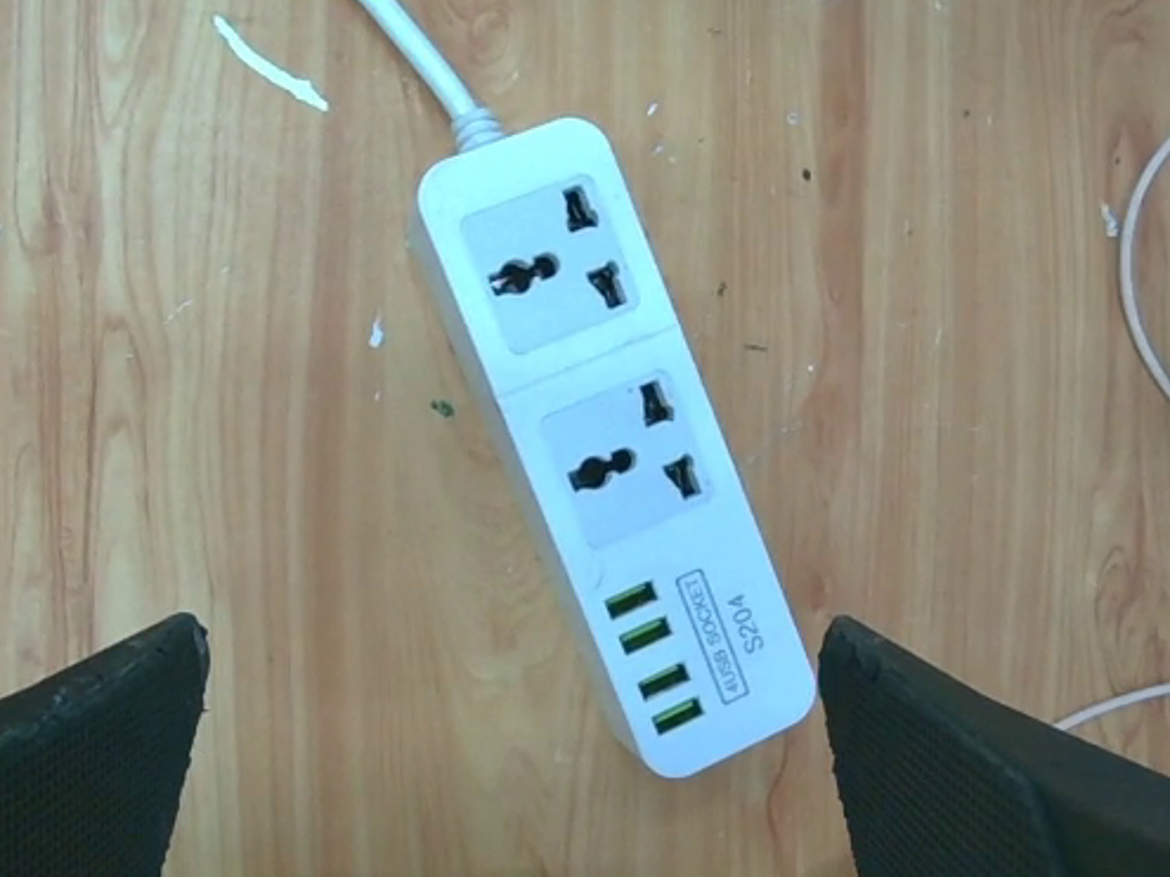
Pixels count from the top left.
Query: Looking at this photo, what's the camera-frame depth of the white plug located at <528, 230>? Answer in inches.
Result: 9.4 inches
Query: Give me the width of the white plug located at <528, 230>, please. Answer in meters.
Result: 0.051 meters
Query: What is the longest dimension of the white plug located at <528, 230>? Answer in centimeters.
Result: 15.7 centimeters
